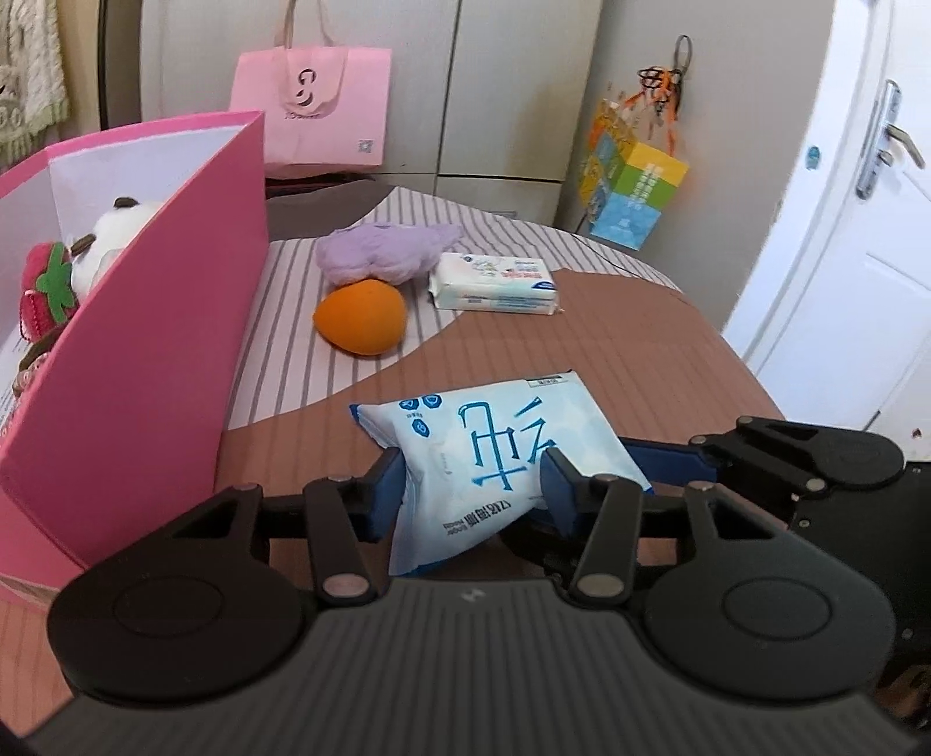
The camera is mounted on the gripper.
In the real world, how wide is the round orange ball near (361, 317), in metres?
0.051m
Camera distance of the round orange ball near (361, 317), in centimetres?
Depth: 21.5cm.
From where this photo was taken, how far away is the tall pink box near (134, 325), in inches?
Close to 3.6in.
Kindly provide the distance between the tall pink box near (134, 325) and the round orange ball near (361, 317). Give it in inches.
Roughly 5.1in.
